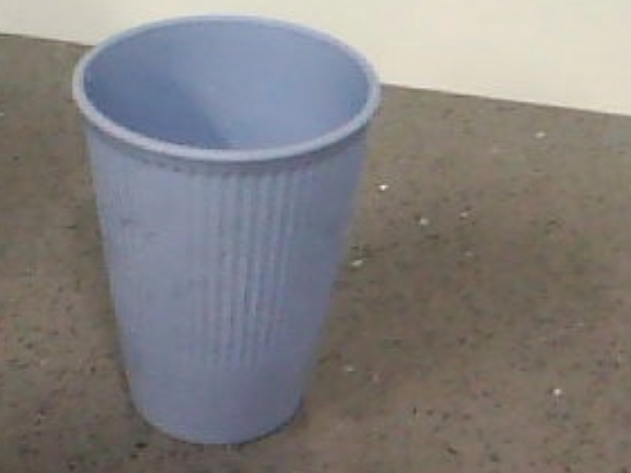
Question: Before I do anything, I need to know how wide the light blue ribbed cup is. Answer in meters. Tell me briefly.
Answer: 0.068 m, roughly.

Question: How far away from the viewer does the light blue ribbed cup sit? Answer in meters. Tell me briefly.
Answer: About 0.341 m.

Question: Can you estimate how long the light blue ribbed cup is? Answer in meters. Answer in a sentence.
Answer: It's 0.123 m long.

